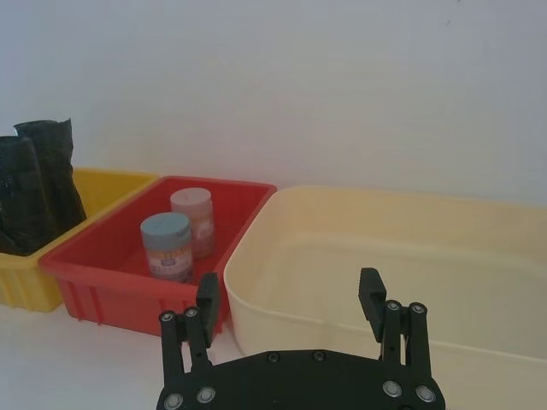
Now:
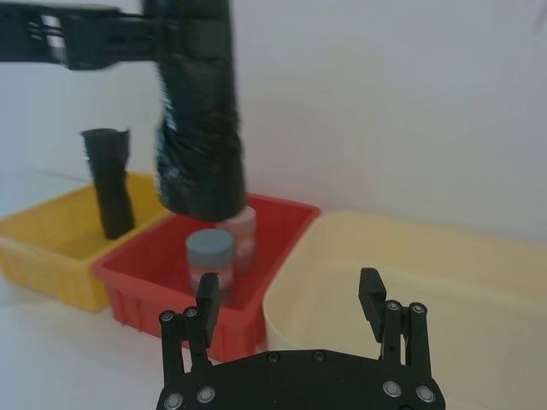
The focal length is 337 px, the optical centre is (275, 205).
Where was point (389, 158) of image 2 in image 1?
[338, 130]
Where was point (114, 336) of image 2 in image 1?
[73, 331]
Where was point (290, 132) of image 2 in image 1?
[240, 112]
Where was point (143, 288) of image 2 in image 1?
[98, 276]
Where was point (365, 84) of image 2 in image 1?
[309, 58]
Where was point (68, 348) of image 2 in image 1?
[21, 350]
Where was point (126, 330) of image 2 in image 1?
[85, 324]
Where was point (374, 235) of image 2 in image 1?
[330, 206]
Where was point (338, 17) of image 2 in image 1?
out of view
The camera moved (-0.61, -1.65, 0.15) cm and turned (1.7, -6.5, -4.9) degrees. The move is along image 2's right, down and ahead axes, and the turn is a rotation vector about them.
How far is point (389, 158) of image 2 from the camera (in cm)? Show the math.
Same point in image 1: (338, 130)
Lens distortion: small
Corrected for the turn = (338, 130) rotated by (-1.7, 6.5, 4.9) degrees = (384, 146)
Parallax in y = 146 - 158 = -12 px
Pixels from centre = 146 - 205 = -59 px
Depth = (focal length * move down - pixels from centre * move ahead) / parallax = (337 * (-1.65) - (-59) * 0.15) / (-12) = (-556.05 - (-8.85)) / (-12) = -547.2 / (-12) = 45.6 cm
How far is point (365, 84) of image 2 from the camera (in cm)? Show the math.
Same point in image 1: (309, 58)
Lens distortion: small
Corrected for the turn = (309, 58) rotated by (-1.7, 6.5, 4.9) degrees = (360, 72)
Parallax in y = 72 - 84 = -12 px
Pixels from centre = 72 - 205 = -133 px
Depth = (focal length * move down - pixels from centre * move ahead) / parallax = (337 * (-1.65) - (-133) * 0.15) / (-12) = (-556.05 - (-19.95)) / (-12) = -536.1 / (-12) = 44.7 cm
